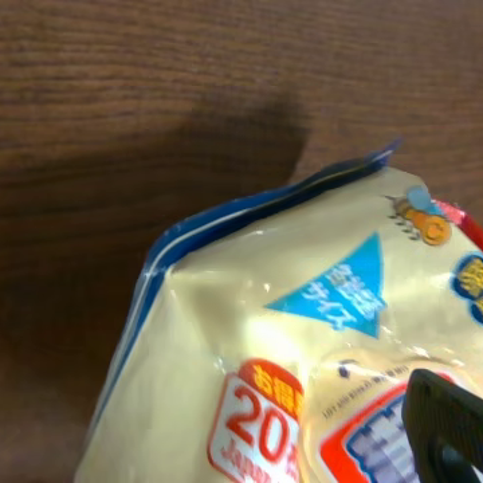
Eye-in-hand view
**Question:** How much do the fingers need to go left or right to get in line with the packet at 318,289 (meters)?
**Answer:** right 0.030

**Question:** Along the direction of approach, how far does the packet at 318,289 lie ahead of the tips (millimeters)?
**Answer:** 16

